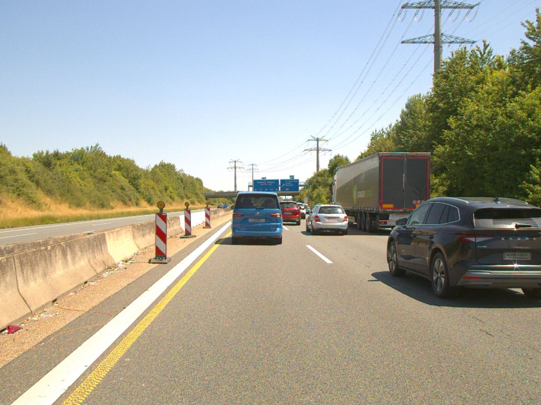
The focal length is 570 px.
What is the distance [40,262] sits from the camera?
8.51 metres

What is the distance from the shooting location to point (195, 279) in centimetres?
1122

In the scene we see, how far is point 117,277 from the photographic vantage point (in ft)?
37.3

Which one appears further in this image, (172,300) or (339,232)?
(339,232)

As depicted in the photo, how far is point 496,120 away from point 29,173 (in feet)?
198

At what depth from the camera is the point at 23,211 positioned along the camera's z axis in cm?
6135

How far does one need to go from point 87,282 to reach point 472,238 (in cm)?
681

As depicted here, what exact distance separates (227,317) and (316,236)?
59.7 feet

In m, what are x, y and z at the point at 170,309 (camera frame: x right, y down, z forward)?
(-1.42, 1.45, 8.10)

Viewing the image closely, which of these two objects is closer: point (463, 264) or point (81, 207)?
point (463, 264)

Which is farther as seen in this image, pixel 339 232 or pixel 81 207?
pixel 81 207

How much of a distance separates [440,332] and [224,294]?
12.6ft

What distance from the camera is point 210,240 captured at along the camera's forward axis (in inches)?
885

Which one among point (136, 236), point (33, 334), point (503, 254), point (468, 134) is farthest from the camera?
point (468, 134)

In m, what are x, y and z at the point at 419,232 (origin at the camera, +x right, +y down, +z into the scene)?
(2.80, 0.55, 10.63)

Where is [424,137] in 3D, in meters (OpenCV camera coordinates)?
(17.98, -7.27, 65.96)

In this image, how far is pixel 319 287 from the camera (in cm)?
1022

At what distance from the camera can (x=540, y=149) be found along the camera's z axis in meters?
31.8

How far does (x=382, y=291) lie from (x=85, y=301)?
191 inches

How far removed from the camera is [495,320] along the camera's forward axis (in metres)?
7.40

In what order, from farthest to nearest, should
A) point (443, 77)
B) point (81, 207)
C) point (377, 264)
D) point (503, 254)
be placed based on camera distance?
point (81, 207)
point (443, 77)
point (377, 264)
point (503, 254)

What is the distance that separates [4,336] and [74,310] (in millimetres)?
1666

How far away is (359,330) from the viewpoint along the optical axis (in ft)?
22.3
